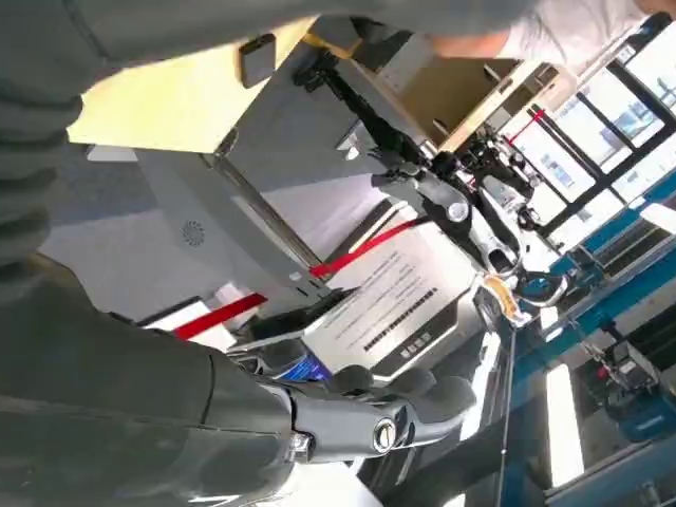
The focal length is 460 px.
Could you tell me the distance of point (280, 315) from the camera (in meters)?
1.569

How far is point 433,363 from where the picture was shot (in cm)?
827.4

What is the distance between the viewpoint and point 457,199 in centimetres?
195.1

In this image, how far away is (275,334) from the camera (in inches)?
55.56

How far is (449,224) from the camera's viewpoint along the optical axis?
2020mm

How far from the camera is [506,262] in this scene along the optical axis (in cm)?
197.7

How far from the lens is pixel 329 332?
29.582 ft

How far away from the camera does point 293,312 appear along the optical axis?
1548 mm

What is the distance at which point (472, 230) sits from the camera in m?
1.956
